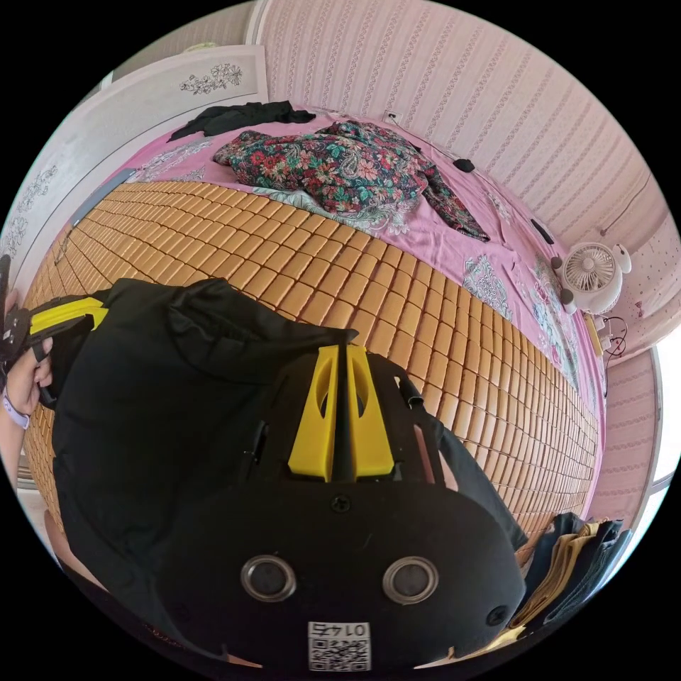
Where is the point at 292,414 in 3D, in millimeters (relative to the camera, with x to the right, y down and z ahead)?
(-19, 26, 75)

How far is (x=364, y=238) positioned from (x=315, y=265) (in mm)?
79

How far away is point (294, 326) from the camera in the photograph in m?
0.161

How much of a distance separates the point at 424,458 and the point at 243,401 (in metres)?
0.133

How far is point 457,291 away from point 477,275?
74 mm

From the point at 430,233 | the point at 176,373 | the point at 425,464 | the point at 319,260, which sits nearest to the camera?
the point at 425,464

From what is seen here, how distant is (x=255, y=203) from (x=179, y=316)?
0.191 meters

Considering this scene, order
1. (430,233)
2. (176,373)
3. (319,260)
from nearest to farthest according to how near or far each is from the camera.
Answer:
(176,373) < (319,260) < (430,233)

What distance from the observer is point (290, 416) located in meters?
0.074

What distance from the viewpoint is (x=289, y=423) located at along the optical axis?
7.1 cm

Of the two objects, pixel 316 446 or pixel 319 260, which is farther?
pixel 319 260

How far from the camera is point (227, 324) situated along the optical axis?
0.488 ft

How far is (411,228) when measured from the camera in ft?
0.817

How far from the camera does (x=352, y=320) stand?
7.29 inches

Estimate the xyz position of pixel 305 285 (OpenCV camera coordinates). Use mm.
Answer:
(-35, -61, 189)

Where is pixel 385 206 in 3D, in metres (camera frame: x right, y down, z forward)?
(0.069, -0.217, 0.256)

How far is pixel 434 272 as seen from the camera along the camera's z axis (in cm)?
22.8

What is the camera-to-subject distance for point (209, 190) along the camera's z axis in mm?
219

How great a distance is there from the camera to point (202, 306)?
5.78 inches

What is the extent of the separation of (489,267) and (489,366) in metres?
0.187

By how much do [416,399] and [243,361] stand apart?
13.0cm

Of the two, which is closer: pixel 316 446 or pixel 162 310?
pixel 316 446

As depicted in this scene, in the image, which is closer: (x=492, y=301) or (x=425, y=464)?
(x=425, y=464)
